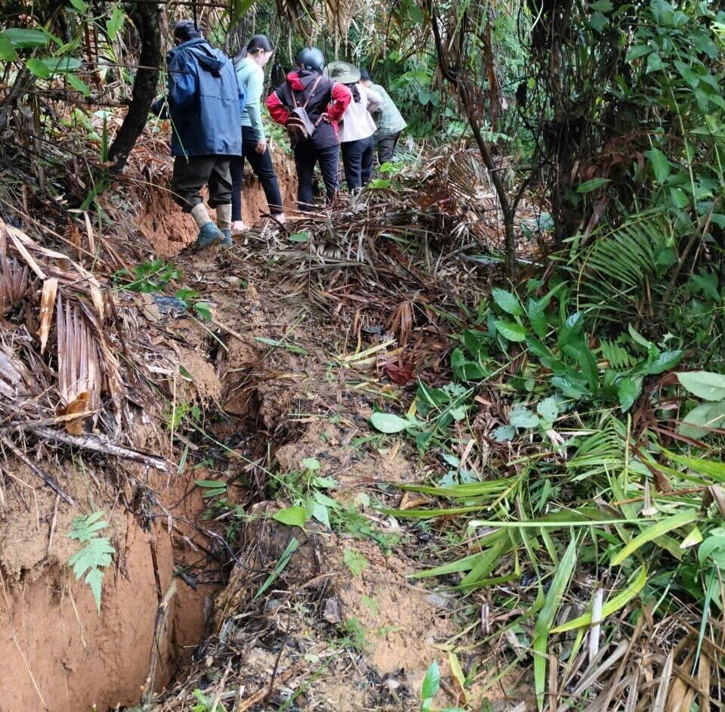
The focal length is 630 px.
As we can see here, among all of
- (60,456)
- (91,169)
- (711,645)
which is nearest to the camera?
(711,645)

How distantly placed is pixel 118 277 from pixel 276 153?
14.1 ft

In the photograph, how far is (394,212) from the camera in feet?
13.3

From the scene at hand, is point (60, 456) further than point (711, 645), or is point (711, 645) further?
point (60, 456)

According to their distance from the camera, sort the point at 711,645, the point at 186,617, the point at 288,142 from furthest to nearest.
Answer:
the point at 288,142 → the point at 186,617 → the point at 711,645

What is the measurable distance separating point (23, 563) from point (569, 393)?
2148mm

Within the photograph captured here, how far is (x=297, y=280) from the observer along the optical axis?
369 centimetres

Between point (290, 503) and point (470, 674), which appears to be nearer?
point (470, 674)

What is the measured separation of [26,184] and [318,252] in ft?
5.40

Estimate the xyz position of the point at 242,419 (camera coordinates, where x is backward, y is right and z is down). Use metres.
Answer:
(-3.08, -0.59, 0.31)

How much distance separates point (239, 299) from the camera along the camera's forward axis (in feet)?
11.5

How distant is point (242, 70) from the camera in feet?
15.2

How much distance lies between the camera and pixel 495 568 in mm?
2223

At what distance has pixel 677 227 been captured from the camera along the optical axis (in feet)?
8.96

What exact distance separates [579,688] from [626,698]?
0.13m

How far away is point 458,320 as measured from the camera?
330cm

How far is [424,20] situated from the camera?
2.88m

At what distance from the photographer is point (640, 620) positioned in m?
1.91

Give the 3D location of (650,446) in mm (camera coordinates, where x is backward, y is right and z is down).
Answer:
(-2463, 1120, 351)

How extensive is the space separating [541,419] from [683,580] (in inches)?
33.7

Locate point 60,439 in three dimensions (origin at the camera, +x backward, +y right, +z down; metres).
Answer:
(-2.19, -1.04, 0.29)

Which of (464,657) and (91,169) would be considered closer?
(464,657)

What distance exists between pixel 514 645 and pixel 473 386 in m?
1.18
